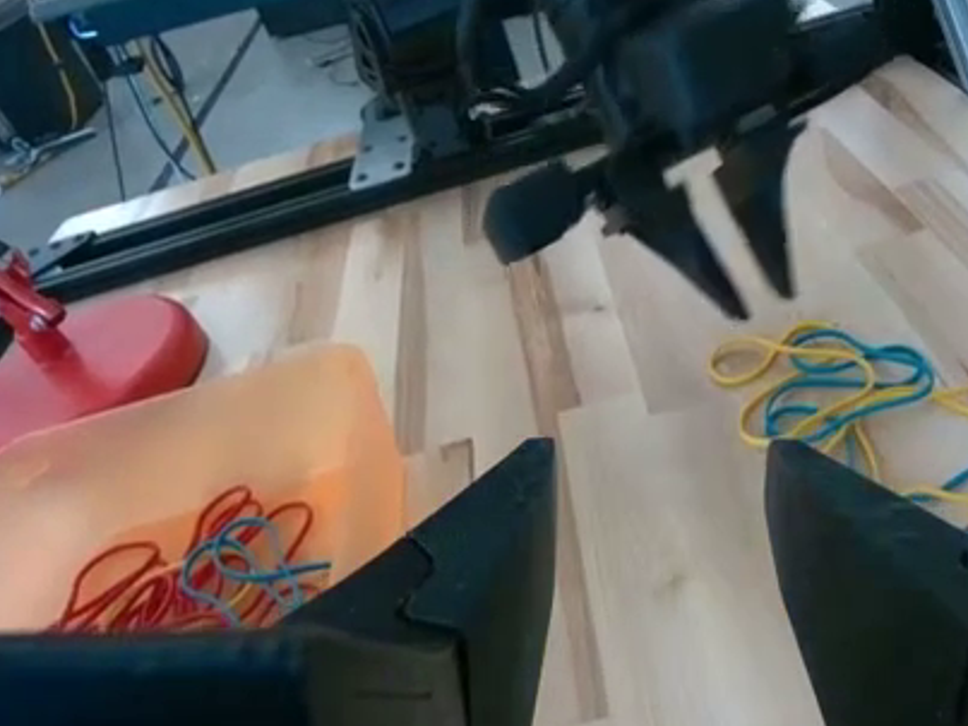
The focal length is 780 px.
Determine, in the wrist camera frame, whether the TCP must shift up or down to point straight at the orange bin located at (109, 481). Down
From the tips of the fingers, how far forward along the approach axis is the orange bin located at (109, 481)? (in cm) ~23.8 cm
In which direction and by how much should the end effector translate sideways to align with the orange bin located at (109, 481)? (in cm) Left by 25.1 cm
